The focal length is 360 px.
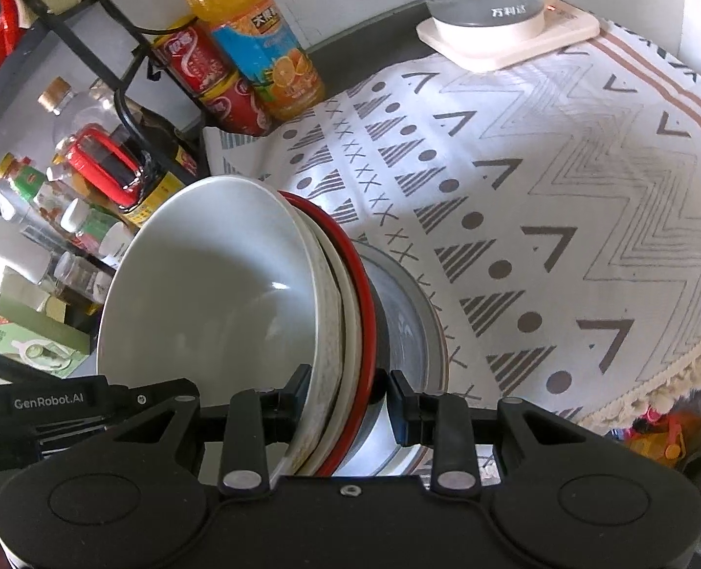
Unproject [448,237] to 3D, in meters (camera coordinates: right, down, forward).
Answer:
(0.078, -0.038, 0.282)

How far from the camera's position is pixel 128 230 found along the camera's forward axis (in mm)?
394

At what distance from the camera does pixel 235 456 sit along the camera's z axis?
62 mm

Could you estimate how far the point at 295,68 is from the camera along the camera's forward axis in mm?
382

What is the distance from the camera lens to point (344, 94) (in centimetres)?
41.6

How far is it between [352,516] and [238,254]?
15.8cm

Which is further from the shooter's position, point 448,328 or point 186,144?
point 186,144

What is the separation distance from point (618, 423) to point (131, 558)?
27.1 cm

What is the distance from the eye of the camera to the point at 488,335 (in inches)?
9.44

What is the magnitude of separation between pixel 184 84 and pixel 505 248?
0.420 meters

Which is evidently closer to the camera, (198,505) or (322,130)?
(198,505)

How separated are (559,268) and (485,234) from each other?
0.065 metres

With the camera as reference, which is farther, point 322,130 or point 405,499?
point 322,130

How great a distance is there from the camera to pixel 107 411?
13.7 cm

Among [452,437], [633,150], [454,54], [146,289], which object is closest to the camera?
[452,437]

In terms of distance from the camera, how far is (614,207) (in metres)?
0.234

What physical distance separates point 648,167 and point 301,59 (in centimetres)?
39.8

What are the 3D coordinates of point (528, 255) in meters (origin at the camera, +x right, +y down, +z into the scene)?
(0.134, -0.022, 0.251)

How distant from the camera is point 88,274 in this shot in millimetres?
397

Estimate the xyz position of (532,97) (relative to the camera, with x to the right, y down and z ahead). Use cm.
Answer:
(18.9, -19.4, 30.9)

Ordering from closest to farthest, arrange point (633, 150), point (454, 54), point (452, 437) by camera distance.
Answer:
1. point (452, 437)
2. point (633, 150)
3. point (454, 54)

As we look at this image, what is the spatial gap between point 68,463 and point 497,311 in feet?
0.828

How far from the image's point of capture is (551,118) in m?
0.290
